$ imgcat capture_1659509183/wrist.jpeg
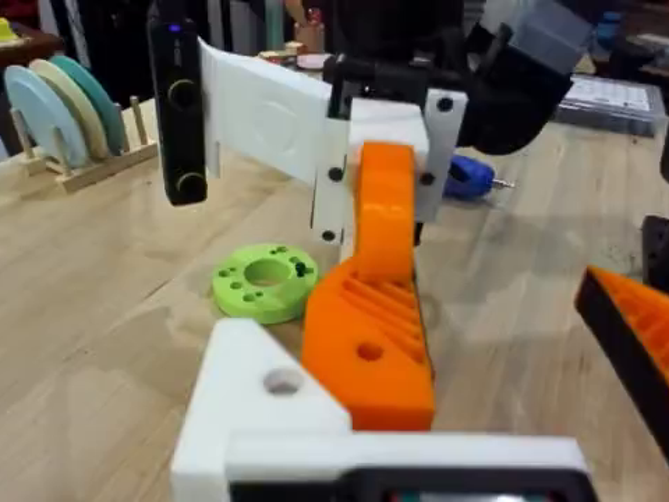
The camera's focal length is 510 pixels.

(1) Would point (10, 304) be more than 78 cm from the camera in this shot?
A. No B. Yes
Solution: A
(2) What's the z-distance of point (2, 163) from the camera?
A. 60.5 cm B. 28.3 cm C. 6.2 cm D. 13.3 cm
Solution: A
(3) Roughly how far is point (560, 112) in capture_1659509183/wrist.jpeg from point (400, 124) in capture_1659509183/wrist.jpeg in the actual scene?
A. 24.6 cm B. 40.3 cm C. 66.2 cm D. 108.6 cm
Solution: C
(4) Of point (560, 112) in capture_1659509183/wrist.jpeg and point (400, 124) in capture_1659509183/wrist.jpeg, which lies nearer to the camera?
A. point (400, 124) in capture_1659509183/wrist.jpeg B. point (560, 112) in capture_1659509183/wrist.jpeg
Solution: A
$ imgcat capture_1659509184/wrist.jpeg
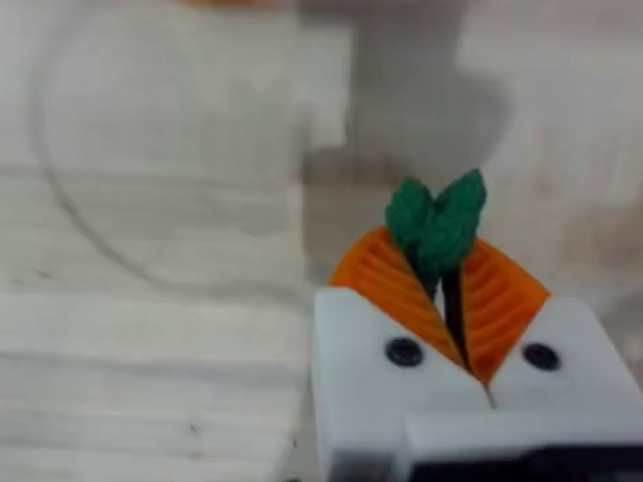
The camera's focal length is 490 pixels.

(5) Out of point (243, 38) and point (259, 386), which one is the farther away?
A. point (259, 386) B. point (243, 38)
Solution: A
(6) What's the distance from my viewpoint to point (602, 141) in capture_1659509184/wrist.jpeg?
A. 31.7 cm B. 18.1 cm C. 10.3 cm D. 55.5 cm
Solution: A
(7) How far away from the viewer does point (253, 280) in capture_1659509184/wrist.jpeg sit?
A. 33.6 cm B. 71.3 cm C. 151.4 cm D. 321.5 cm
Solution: A
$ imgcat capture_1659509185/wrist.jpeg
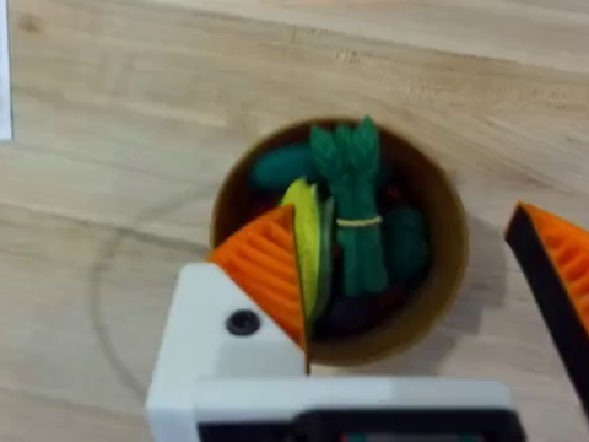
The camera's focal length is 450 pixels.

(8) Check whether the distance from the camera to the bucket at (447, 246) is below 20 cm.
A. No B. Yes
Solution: A
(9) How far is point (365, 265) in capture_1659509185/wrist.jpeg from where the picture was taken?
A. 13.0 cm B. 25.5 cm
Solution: B
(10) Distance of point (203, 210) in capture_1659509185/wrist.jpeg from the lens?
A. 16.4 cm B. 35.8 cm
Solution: B
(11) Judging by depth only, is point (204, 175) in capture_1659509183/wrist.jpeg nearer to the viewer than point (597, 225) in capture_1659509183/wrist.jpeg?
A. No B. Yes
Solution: B
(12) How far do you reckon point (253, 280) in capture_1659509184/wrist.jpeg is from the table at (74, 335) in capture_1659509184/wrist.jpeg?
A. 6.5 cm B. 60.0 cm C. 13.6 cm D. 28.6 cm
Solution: C
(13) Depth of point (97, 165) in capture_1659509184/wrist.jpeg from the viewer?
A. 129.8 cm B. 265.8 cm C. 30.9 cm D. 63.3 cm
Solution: C
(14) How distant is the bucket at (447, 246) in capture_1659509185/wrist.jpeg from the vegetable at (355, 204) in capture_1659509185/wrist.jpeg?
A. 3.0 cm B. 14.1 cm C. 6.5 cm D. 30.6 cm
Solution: C
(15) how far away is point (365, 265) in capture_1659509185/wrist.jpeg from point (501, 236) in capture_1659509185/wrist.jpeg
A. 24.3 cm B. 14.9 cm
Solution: B
